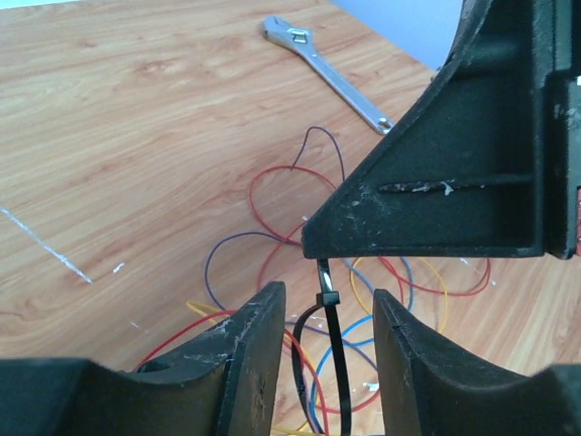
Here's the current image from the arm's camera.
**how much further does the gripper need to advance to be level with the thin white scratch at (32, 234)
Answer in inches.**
3.7

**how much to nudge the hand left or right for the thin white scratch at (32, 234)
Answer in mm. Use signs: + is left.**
208

